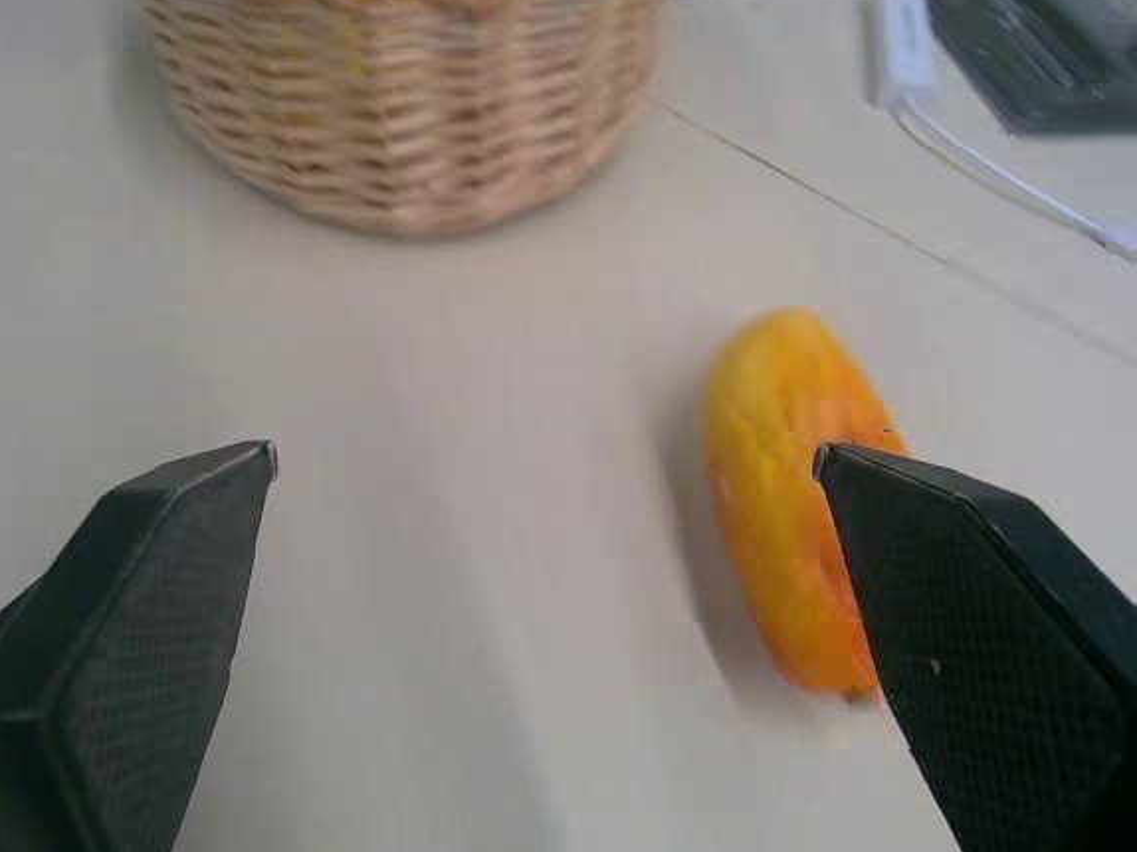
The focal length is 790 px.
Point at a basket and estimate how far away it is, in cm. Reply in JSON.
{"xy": [444, 98], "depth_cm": 23.3}
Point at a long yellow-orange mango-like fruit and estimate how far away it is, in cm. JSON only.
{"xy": [791, 391], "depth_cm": 21.5}
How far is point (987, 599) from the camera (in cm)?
6.9
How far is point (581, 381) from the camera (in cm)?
26.4
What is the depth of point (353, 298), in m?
0.281
